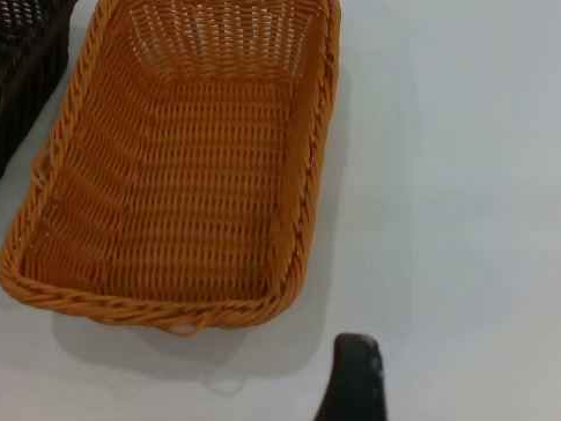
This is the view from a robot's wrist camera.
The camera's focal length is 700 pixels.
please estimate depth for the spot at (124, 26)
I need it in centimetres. It's 58.2 centimetres away.
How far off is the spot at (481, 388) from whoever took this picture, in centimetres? Looks like 46.5 centimetres.
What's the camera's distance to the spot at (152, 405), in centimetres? Roughly 47.8 centimetres.
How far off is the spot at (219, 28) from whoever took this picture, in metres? Around 0.594 metres.
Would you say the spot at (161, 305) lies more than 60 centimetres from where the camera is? Nope.
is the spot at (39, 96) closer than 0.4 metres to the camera Nope.
